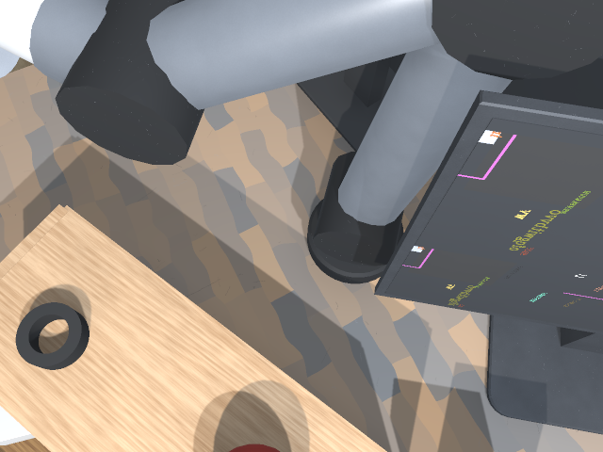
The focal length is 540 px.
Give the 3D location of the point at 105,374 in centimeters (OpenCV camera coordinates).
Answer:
(-16.2, 12.2, 44.9)

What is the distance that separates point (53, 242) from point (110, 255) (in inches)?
2.15

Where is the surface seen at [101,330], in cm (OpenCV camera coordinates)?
(-17.0, 8.8, 46.3)

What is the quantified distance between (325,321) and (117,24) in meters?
0.43

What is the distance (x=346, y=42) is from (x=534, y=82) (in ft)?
0.96

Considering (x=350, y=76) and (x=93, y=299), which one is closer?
(x=93, y=299)

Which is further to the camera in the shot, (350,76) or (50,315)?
(350,76)

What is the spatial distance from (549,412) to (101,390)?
48.5 cm

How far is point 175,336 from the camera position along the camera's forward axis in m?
0.46

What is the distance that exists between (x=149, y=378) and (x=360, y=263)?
0.28 metres

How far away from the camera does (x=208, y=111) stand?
0.78 m

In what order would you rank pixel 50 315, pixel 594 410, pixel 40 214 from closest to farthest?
pixel 50 315
pixel 594 410
pixel 40 214

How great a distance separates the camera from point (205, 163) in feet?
2.44

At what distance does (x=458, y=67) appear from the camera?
325 millimetres

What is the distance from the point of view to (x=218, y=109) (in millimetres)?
776

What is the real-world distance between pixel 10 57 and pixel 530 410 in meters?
0.62

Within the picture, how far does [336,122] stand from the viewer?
761 millimetres

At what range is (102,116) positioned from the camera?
361 millimetres

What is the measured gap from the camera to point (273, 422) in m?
0.44

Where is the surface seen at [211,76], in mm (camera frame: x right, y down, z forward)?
(-56, -93, 338)

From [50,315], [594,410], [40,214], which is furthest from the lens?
[40,214]

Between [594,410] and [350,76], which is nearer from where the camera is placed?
[594,410]

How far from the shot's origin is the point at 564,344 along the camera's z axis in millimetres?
639
